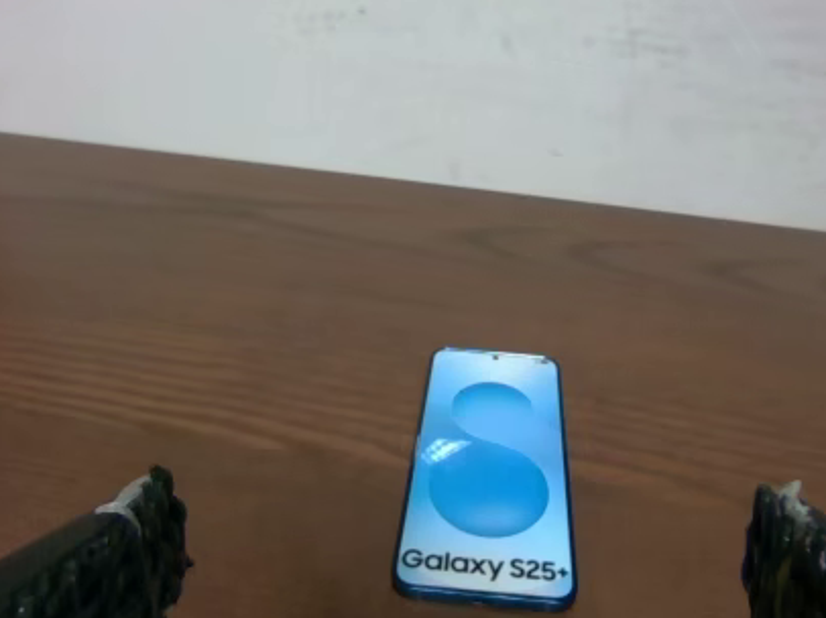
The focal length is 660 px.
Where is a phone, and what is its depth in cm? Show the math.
Pixel: (487, 531)
Edges: (408, 470), (568, 485)
Size in the image = √((568 - 408)² + (485 - 470)²) = 161 px
Real size ≈ 7.5 cm
Distance from the camera = focal length × real size / size in the image = 660 × 7.5 / 161 = 30.7 cm
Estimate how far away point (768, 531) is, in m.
0.093
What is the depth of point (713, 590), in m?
0.279
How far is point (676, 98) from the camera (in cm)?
56.1
